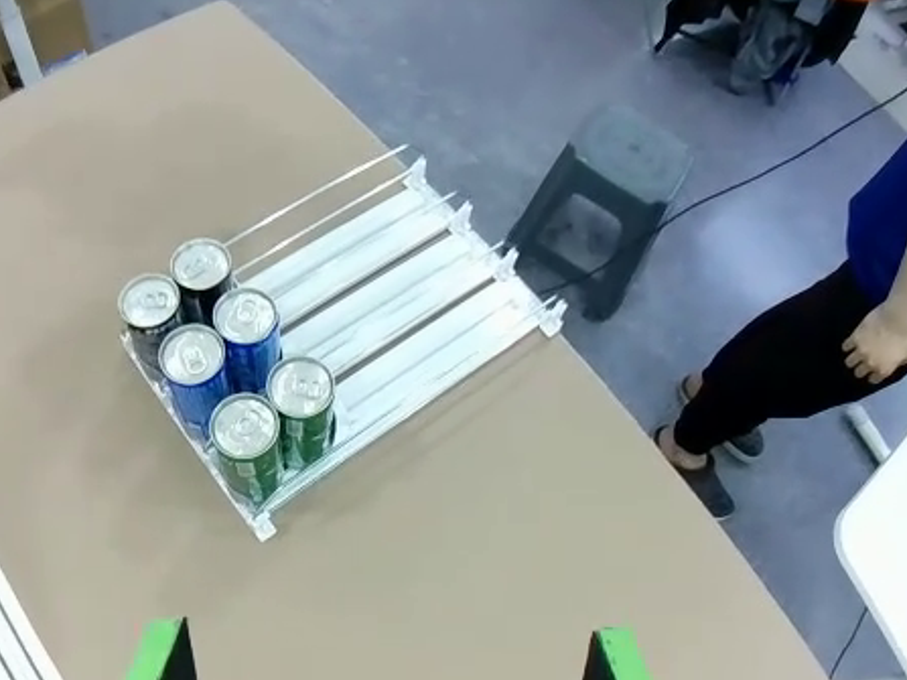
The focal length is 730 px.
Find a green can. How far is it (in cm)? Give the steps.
Pixel: (303, 388)
Edges: (278, 413), (333, 413)
Size in the image = 333 - 278 = 55 px
True size ≈ 4.2 cm
Distance from the camera = focal length × true size / size in the image = 730 × 4.2 / 55 = 55.7 cm
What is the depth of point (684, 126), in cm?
208.2
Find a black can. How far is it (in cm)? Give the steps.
Pixel: (203, 262)
Edges: (177, 282), (232, 282)
Size in the image = 232 - 177 = 55 px
True size ≈ 4.7 cm
Distance from the camera = focal length × true size / size in the image = 730 × 4.7 / 55 = 62.4 cm
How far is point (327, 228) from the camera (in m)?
0.769
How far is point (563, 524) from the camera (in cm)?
67.7
